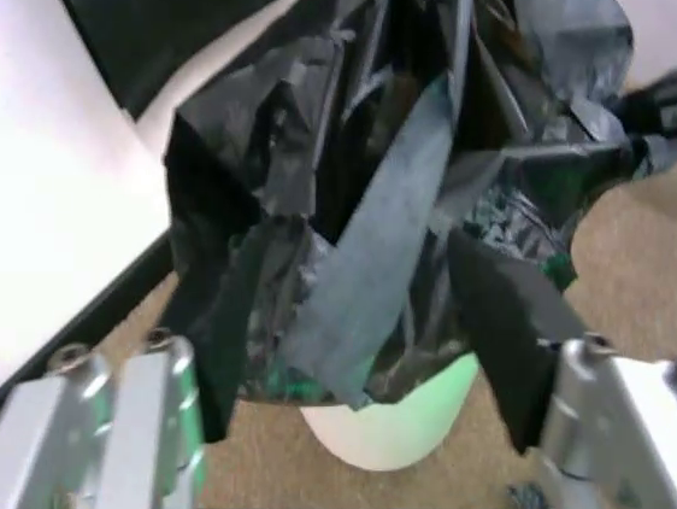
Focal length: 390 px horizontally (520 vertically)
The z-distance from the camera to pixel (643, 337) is 46.6 cm.
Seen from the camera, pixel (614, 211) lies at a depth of 56.4 cm.
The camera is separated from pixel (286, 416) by 47.6 cm.
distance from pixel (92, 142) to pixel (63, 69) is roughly 6.7 cm
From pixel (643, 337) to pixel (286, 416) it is 42.6 cm.
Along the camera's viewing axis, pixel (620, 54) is 25.7 cm out.
